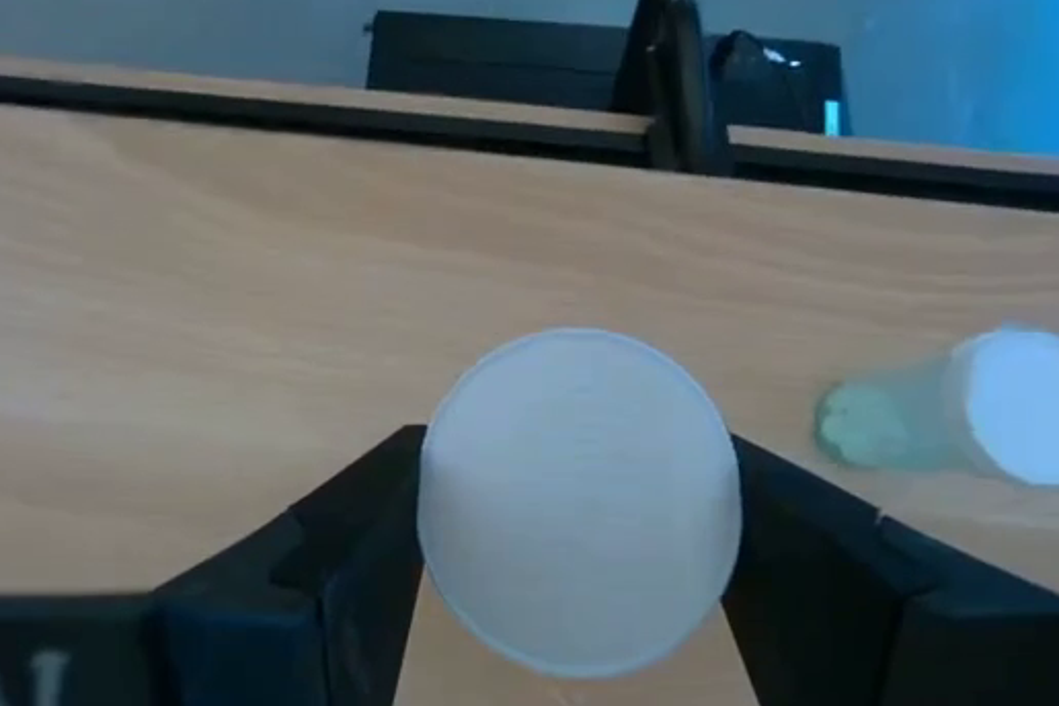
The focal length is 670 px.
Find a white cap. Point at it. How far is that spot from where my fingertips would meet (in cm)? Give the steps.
Where the fingertips would meet: pixel (573, 452), depth ≈ 10.9 cm
White cap: pixel (1039, 403), depth ≈ 11.1 cm
Forward = object depth - fingertip depth = 11.1 - 10.9 = 0.2 cm
Right of the fingertips ≈ 7.9 cm
Down from the fingertips ≈ -0.8 cm
Distance = √(forward² + right² + down²) = √(0.2² + 7.9² + (-0.8)²) = 7.9 cm
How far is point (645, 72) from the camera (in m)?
0.220
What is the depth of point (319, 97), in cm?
21.6
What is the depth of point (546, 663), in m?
0.086
